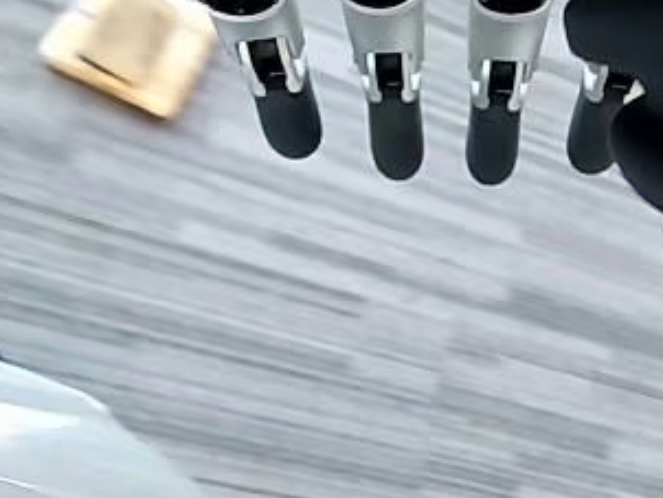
The estimated depth of the point at (607,428) from the camera is 66.2 cm.
The photo places the point at (178,244) at a depth of 64.0 cm.
The estimated distance from the point at (639,297) to the point at (319,216) is 35.4 cm.
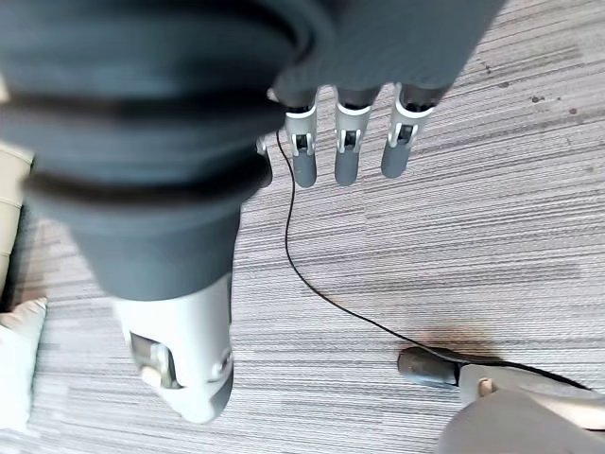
The estimated depth of the point at (371,270) from the camera is 64.8 cm.
The photo places the point at (417,253) at a depth of 61.8 cm.
The estimated distance from the point at (40,336) to the point at (48,289) is 15.7 cm.
